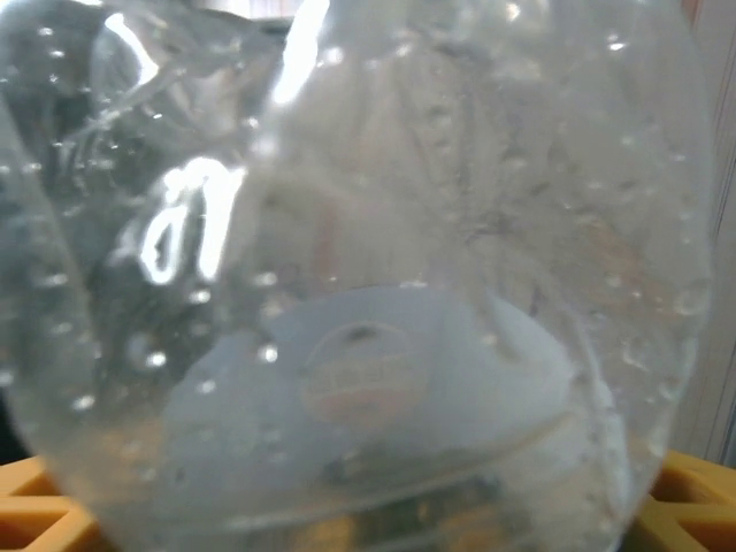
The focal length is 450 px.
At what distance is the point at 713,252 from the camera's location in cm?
73.3

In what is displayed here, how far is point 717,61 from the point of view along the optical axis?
2.183 feet

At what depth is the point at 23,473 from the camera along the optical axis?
68 mm

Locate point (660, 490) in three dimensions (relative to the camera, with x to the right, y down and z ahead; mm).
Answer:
(47, 35, 72)

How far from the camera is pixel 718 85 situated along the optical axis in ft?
2.209

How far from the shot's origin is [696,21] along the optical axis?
654 millimetres

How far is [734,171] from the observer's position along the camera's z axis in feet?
2.300

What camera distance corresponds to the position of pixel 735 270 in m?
0.737

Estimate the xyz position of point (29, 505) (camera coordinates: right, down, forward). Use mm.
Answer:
(-45, 31, 60)

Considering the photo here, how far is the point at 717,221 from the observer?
0.721m

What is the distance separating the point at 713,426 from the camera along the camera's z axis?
2.658 feet
